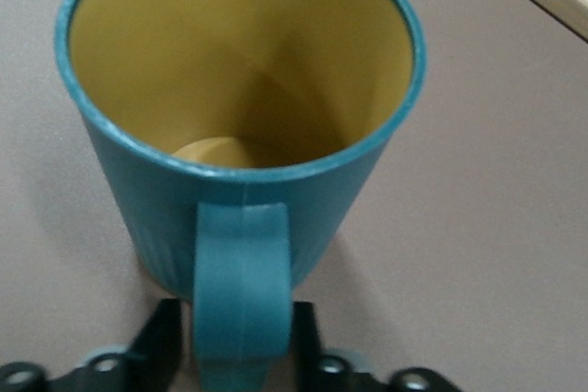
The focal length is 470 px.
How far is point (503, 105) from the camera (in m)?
0.23
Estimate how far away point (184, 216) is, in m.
0.10
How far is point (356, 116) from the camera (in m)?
0.15
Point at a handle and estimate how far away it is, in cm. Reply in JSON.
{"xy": [244, 256], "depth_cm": 8.9}
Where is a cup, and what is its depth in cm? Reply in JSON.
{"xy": [241, 57], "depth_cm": 16.3}
